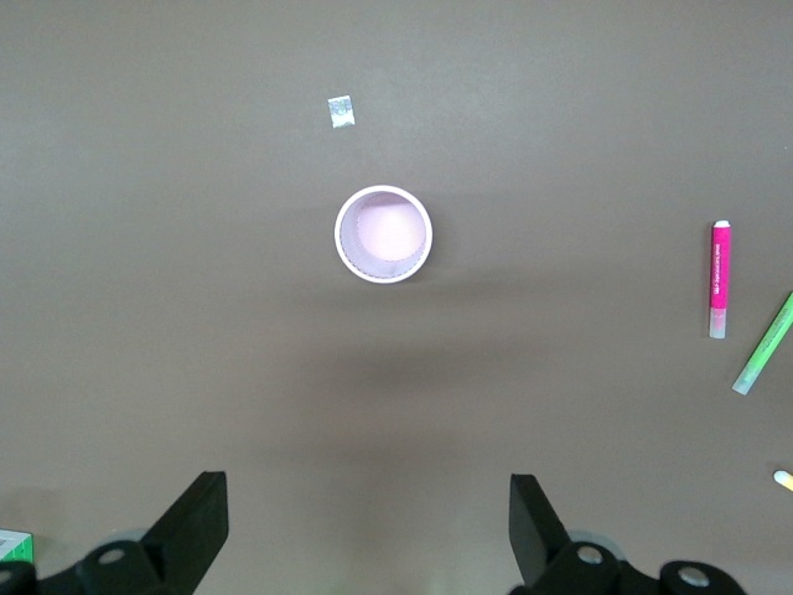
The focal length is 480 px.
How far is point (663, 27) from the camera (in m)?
0.47
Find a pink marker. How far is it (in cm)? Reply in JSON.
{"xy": [720, 278], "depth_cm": 52.5}
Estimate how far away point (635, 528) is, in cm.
61.3
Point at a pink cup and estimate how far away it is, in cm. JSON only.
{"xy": [384, 233], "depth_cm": 53.3}
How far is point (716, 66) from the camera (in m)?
0.48
